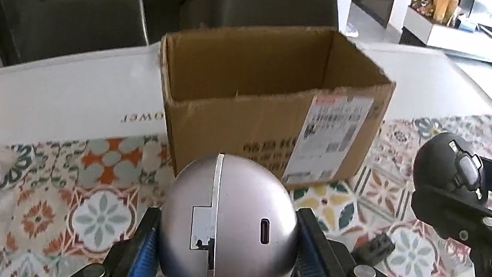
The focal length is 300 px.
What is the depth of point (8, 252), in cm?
28.5
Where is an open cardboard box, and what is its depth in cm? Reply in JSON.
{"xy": [271, 101], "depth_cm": 25.2}
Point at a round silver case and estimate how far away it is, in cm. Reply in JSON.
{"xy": [227, 238], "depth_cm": 9.4}
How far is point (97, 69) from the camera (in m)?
0.579
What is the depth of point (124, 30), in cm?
66.1
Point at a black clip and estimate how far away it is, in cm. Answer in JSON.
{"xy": [376, 247], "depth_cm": 26.6}
